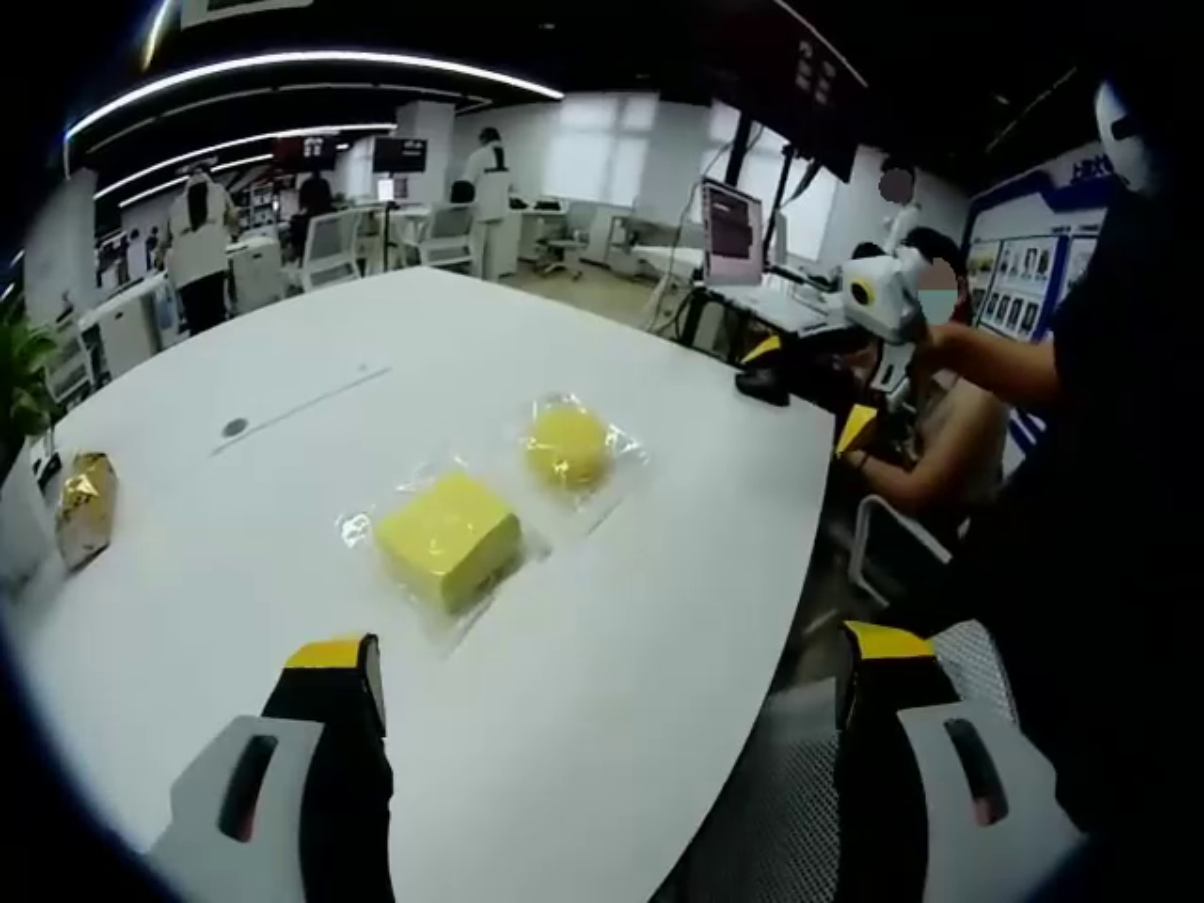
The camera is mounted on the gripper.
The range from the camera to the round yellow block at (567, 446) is 35.6 centimeters.
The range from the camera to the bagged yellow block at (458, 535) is 25.0 centimeters.
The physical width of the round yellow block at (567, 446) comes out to 6.9 centimeters.
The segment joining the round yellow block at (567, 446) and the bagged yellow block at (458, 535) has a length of 13.7 centimeters.
